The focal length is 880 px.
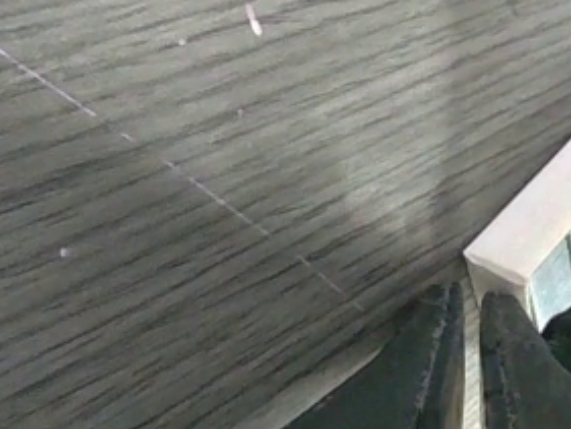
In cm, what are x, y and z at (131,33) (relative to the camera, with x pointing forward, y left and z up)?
(9.6, 1.5, 1.9)

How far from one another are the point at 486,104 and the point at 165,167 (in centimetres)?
5.8

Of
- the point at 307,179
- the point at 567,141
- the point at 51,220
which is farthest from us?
the point at 567,141

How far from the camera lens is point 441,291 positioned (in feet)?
0.454

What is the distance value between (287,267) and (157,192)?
0.97 inches

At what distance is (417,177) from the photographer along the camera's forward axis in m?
0.134

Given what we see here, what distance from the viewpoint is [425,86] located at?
128 millimetres

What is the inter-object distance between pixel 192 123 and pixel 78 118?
0.014 metres

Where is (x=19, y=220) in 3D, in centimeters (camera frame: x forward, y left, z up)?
(9.6, 2.6, -0.1)

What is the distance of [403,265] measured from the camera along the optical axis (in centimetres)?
13.9

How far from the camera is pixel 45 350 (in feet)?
0.341

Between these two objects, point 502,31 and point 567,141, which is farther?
point 567,141

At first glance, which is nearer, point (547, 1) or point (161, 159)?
point (161, 159)

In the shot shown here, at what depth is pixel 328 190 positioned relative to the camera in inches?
4.82

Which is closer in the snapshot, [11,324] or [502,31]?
[11,324]

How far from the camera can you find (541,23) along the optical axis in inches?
5.53

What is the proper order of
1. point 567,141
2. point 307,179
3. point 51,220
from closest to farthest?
point 51,220 → point 307,179 → point 567,141

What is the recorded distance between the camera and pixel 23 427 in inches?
4.16

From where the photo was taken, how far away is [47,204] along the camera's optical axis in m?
0.098

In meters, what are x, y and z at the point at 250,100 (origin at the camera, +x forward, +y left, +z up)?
(0.109, 0.004, 0.014)

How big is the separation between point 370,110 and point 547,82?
0.140 ft

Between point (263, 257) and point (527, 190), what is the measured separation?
57 millimetres
